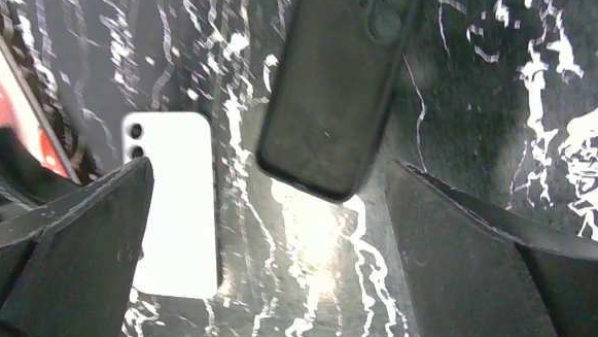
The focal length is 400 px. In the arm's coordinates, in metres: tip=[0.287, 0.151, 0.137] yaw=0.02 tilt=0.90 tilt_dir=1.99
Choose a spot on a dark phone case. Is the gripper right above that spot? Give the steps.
Dark phone case: pixel (326, 113)
Going straight down, the gripper lands at: (356, 133)
Offset right in the picture ≈ -0.020 m
Offset up in the picture ≈ 0.012 m
Picture right, in the arm's axes = (cos(yaw), sin(yaw)) = (cos(0.02), sin(0.02)) = (1.000, 0.020)
Picture up, in the arm's axes = (-sin(yaw), cos(yaw)) = (-0.020, 1.000)
Move = offset right * picture right + offset up * picture up = -0.020 * (1.000, 0.020) + 0.012 * (-0.020, 1.000) = (-0.020, 0.012) m
New position = tip + move = (0.287, 0.151) + (-0.020, 0.012) = (0.267, 0.163) m
Distance to move = sqrt((-0.020)^2 + 0.012^2) = 0.023 m
Lined up (within 0.02 m)? 0.023 >= 0.02, so no
